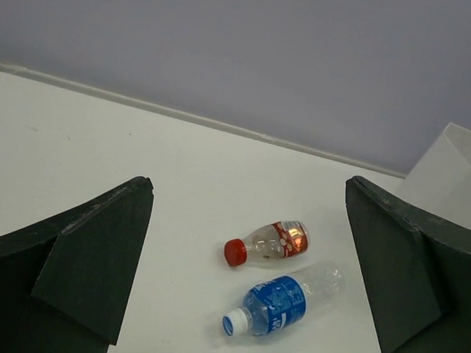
**Question:** If this image were a map with north pointing up, which of the red-labelled bottle at (281, 240) or the blue-labelled bottle at (274, 304) would lie further north?
**Answer:** the red-labelled bottle

**Question:** Cropping slivers off the image's lower edge, which object is lost sooner, the blue-labelled bottle at (274, 304) or the red-labelled bottle at (281, 240)?
**Answer:** the blue-labelled bottle

